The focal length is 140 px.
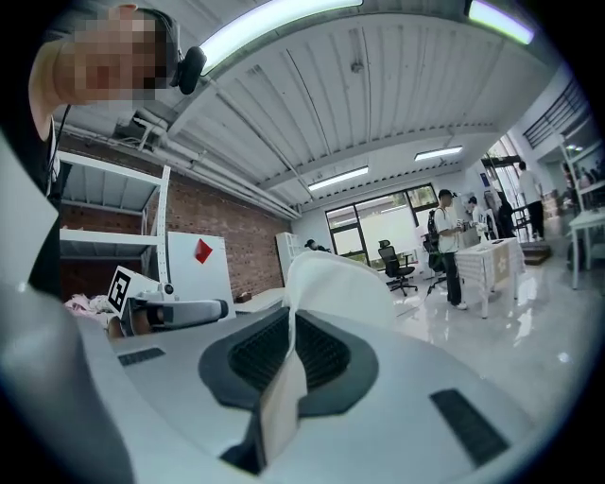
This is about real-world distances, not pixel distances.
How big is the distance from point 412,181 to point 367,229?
74.15 inches

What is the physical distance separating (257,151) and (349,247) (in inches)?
124.37

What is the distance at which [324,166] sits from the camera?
217.7 centimetres

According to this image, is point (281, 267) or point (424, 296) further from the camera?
point (281, 267)

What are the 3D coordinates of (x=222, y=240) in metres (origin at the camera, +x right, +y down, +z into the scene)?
(-0.648, -0.010, 1.179)

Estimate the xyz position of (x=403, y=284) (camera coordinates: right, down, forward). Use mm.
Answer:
(2282, 906, 2560)

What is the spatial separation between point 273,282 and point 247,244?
37.21 inches

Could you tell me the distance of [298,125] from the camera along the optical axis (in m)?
1.50

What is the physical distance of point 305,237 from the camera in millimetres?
4039

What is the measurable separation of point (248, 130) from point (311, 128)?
31.74 inches

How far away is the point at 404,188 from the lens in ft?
10.53

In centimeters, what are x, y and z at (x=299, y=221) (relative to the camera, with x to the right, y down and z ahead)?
(8.7, -58.5, 413.6)

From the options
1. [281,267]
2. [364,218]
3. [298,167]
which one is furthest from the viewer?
[364,218]

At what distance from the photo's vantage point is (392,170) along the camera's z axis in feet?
9.27

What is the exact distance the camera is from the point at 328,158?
6.986 feet

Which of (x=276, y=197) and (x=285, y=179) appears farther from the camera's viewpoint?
(x=276, y=197)

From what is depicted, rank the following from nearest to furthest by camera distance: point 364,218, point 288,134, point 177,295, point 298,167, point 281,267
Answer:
point 177,295 < point 288,134 < point 298,167 < point 281,267 < point 364,218

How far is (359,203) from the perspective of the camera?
3722 millimetres

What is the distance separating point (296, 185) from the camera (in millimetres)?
2971

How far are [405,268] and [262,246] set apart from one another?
2802 millimetres

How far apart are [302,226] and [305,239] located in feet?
1.29

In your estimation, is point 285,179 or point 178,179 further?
point 285,179

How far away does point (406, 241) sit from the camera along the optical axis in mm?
3186
